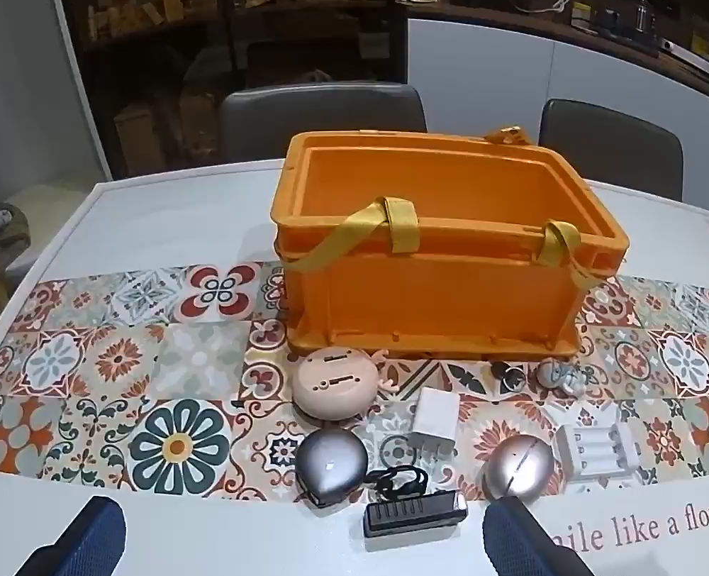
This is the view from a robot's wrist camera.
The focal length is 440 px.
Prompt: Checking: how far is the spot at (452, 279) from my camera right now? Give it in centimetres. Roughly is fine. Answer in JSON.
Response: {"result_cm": 35}

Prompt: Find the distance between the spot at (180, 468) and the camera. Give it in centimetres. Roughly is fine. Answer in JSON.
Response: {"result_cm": 31}

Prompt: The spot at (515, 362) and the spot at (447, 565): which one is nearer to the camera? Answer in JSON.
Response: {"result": "spot at (447, 565)"}

